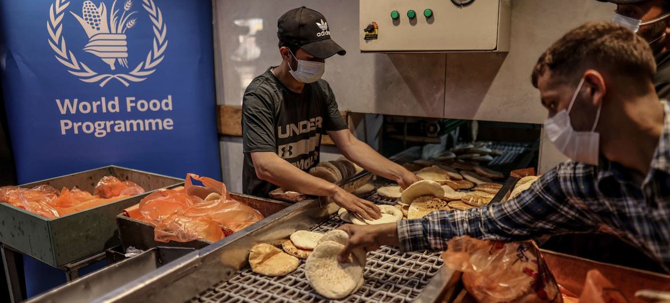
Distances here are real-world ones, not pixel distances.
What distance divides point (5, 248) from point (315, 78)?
80.3 inches

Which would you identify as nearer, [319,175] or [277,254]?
[277,254]

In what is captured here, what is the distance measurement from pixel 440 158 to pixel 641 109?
92.6 inches

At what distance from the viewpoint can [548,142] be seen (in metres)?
2.71

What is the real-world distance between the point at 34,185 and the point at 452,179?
2721 millimetres

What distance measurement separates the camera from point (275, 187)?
2523mm

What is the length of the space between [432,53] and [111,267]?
90.5 inches

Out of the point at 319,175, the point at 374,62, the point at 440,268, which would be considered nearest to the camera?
the point at 440,268

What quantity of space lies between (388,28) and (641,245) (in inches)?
70.0

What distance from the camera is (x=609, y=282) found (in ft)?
4.52

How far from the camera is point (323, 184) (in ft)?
6.77

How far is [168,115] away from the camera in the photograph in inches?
141

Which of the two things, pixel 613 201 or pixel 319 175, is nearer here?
pixel 613 201

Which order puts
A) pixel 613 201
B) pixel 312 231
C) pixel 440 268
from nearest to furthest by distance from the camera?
pixel 613 201
pixel 440 268
pixel 312 231

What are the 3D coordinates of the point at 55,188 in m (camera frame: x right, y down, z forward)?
(-1.84, 0.25, 2.86)

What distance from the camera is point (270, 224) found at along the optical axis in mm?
1782

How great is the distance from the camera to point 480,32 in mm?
2320

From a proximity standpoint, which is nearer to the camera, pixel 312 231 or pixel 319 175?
pixel 312 231

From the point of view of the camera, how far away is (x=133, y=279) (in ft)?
4.99

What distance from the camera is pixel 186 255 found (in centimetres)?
146

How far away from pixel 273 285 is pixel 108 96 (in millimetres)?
2471

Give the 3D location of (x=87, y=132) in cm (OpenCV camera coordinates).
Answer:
(-182, -14, 321)

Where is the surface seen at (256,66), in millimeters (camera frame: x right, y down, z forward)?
(-675, -729, 3725)
